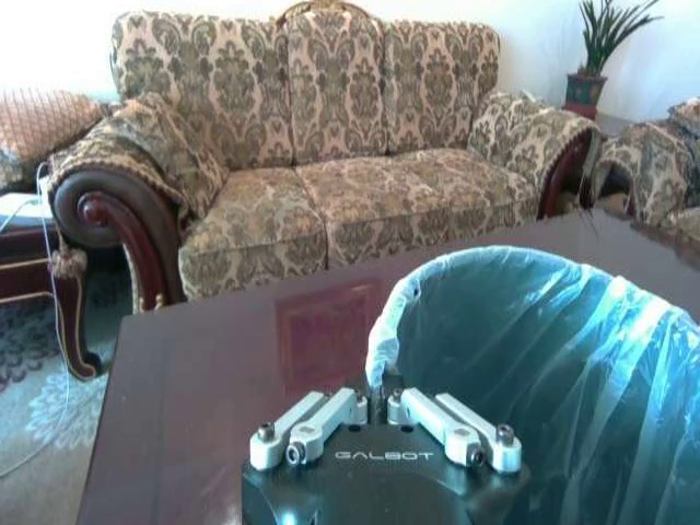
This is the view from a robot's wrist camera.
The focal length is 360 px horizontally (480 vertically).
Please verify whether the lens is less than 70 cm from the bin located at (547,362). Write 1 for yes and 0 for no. 1
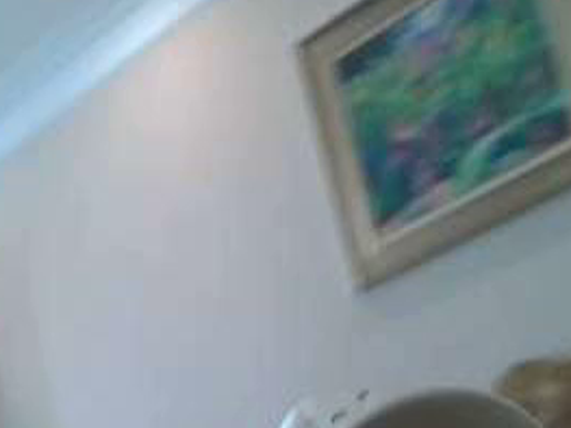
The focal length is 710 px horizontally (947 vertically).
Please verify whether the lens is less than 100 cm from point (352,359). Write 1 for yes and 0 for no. 0
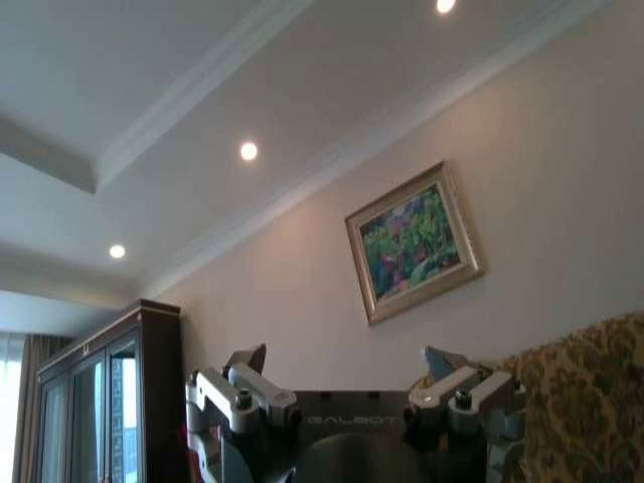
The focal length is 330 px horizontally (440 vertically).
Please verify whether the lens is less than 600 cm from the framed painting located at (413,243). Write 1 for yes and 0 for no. 1
